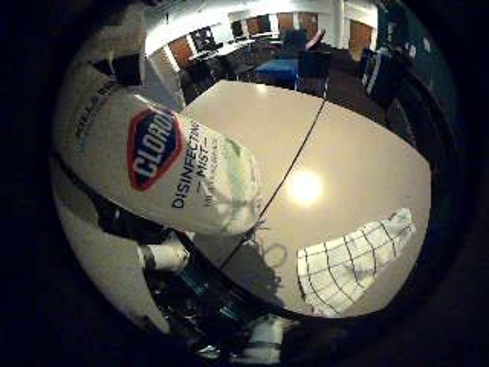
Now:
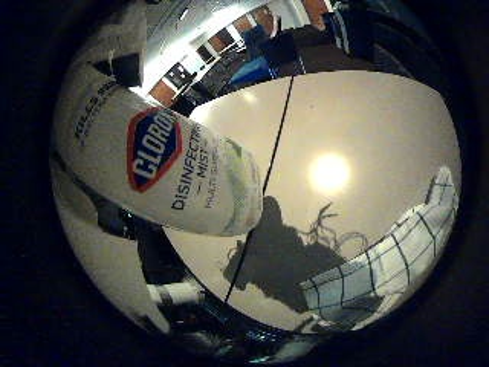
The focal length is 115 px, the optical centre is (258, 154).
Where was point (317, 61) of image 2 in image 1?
[338, 88]
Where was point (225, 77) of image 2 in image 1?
[251, 62]
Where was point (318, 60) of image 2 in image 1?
[340, 86]
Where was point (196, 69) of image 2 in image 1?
[223, 40]
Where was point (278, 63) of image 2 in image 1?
[306, 75]
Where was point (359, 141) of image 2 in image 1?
[354, 168]
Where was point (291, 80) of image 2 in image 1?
[321, 103]
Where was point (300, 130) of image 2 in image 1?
[319, 145]
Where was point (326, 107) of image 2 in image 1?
[340, 137]
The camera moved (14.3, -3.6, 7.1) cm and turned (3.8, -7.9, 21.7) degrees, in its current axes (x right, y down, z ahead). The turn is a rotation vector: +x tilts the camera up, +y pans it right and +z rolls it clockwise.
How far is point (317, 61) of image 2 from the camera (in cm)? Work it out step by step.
Match in image 1: (338, 88)
Lens distortion: too large to triangulate
Depth by eye: about 179.7 cm
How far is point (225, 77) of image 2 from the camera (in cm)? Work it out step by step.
Match in image 1: (251, 62)
Lens distortion: too large to triangulate
Depth by eye: about 315.2 cm
